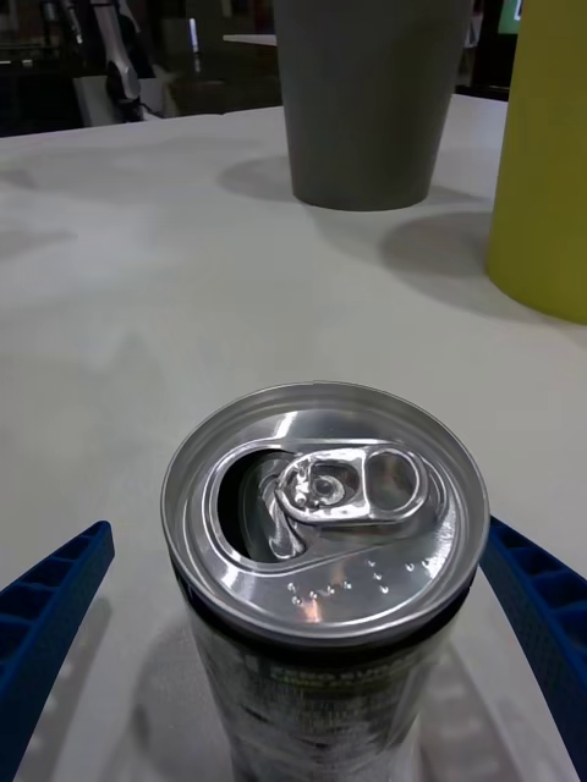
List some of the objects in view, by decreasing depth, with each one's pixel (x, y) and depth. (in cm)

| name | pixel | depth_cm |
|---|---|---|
| gray cup | [368, 86] | 41.7 |
| yellow-green cup | [538, 241] | 30.9 |
| silver beverage can | [327, 540] | 7.2 |

